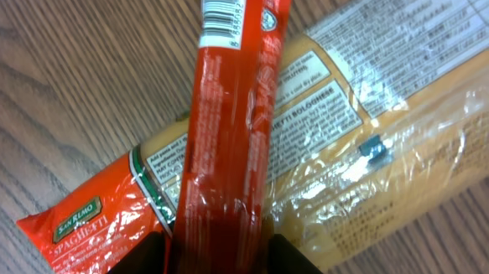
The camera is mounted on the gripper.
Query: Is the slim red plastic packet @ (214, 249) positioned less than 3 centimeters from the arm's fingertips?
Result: Yes
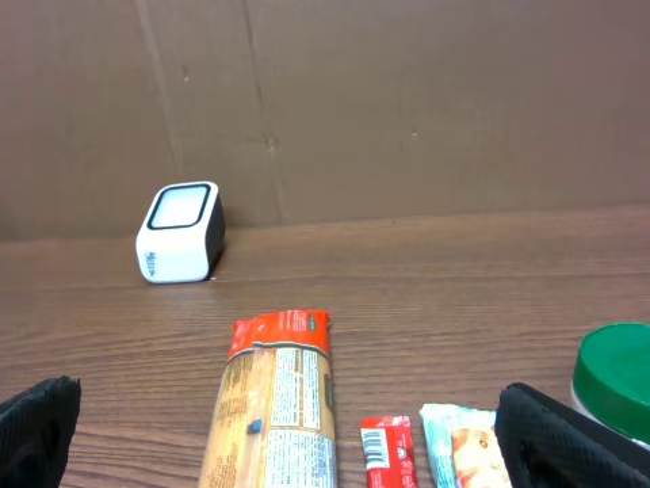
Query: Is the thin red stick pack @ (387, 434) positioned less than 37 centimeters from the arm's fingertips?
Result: Yes
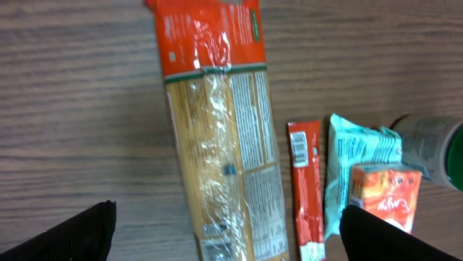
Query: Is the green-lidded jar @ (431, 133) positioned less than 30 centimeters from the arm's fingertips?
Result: Yes
